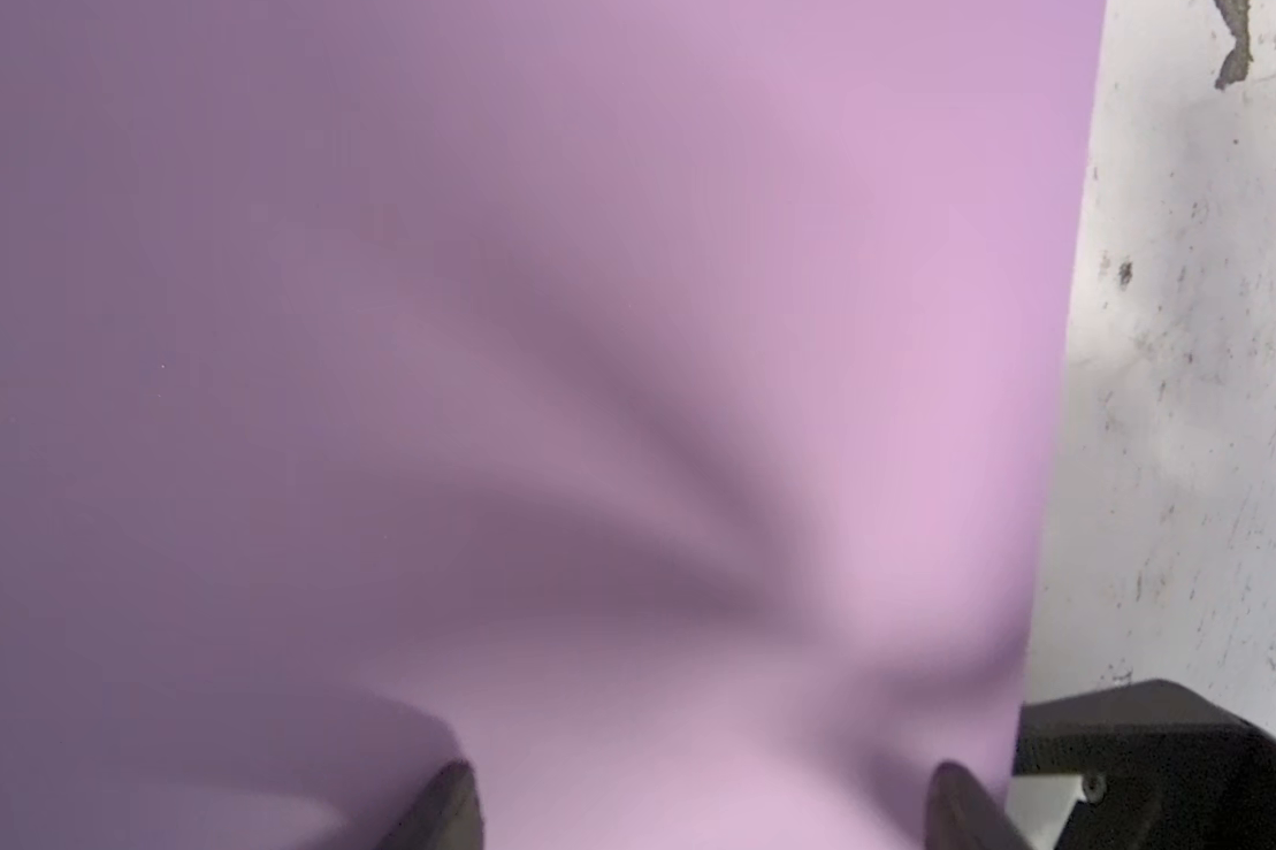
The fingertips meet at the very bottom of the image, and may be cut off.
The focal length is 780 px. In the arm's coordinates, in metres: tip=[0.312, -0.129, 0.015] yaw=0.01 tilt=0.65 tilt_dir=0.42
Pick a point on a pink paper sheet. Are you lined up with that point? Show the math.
Pink paper sheet: at (356, 160)
Where the gripper would land if it went straight down: (635, 738)
Offset right in the image ≈ -0.029 m
Offset up in the image ≈ 0.072 m
Image right, in the arm's axes = (cos(yaw), sin(yaw)) = (cos(0.01), sin(0.01)) = (1.000, 0.010)
Image up, in the arm's axes = (-sin(yaw), cos(yaw)) = (-0.010, 1.000)
Move = offset right * image right + offset up * image up = -0.029 * (1.000, 0.010) + 0.072 * (-0.010, 1.000) = (-0.030, 0.072) m
Target = tip + move = (0.312, -0.129) + (-0.030, 0.072) = (0.282, -0.057) m
Length of the move = sqrt((-0.030)^2 + 0.072^2) = 0.078 m
Lined up (within 0.02 m)? 0.078 >= 0.02, so no
